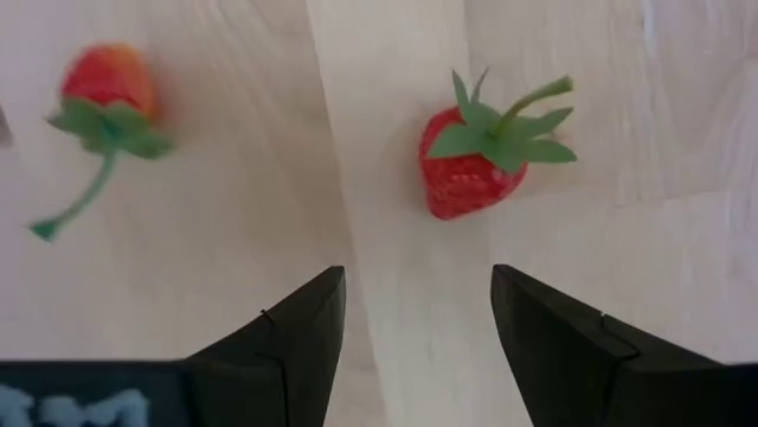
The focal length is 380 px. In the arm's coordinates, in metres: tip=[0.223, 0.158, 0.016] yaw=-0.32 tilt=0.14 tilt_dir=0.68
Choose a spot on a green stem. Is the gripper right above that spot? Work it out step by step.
Green stem: pixel (108, 161)
Where the gripper would land: (404, 248)
Error right in the image ~ -0.094 m
Error up in the image ~ 0.032 m
Image right, in the arm's axes = (cos(yaw), sin(yaw)) = (cos(-0.32), sin(-0.32)) = (0.949, -0.315)
Image up, in the arm's axes = (-sin(yaw), cos(yaw)) = (0.315, 0.949)
Move = error right * image right + error up * image up = -0.094 * (0.949, -0.315) + 0.032 * (0.315, 0.949) = (-0.079, 0.060) m
New position = tip + move = (0.223, 0.158) + (-0.079, 0.060) = (0.144, 0.218) m
Distance to move = sqrt((-0.079)**2 + 0.060**2) = 0.099 m
Lined up (within 0.02 m)? 0.099 >= 0.02, so no
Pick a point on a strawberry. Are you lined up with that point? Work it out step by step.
Strawberry: pixel (480, 160)
Where the gripper would land: (404, 248)
Error right in the image ~ 0.020 m
Error up in the image ~ 0.033 m
Image right, in the arm's axes = (cos(yaw), sin(yaw)) = (cos(-0.32), sin(-0.32)) = (0.949, -0.315)
Image up, in the arm's axes = (-sin(yaw), cos(yaw)) = (0.315, 0.949)
Move = error right * image right + error up * image up = 0.020 * (0.949, -0.315) + 0.033 * (0.315, 0.949) = (0.029, 0.025) m
New position = tip + move = (0.223, 0.158) + (0.029, 0.025) = (0.252, 0.183) m
Distance to move = sqrt(0.029**2 + 0.025**2) = 0.038 m
Lined up (within 0.02 m)? 0.038 >= 0.02, so no
